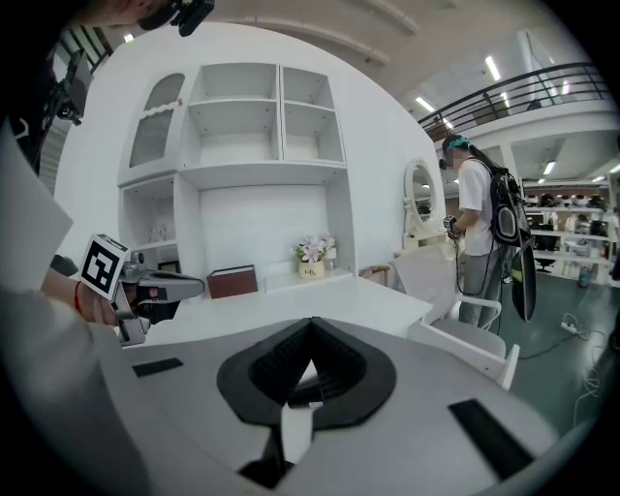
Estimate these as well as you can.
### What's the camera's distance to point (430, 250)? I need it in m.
About 0.661 m.

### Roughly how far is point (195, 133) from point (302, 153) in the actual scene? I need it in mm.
About 592 mm apart.

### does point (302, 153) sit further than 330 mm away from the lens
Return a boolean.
true

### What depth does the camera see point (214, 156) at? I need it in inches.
Somewhere near 24.5 in.

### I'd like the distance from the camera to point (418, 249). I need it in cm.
It's roughly 64.7 cm from the lens.

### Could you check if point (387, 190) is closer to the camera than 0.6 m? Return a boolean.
false

